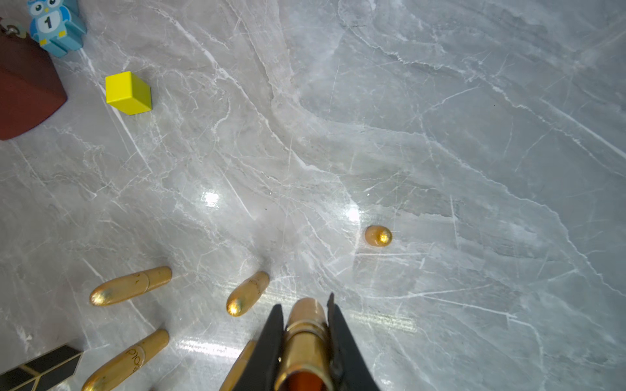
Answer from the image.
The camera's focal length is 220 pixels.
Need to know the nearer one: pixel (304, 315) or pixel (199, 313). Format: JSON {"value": "pixel (304, 315)"}
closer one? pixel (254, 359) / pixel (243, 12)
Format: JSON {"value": "pixel (254, 359)"}
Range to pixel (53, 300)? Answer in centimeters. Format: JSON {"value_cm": 23.9}
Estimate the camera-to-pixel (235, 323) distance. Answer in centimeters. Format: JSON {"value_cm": 22.3}
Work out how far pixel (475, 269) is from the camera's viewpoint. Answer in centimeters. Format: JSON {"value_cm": 21.5}
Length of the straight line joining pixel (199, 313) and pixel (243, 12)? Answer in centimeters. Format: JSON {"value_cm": 33.2}
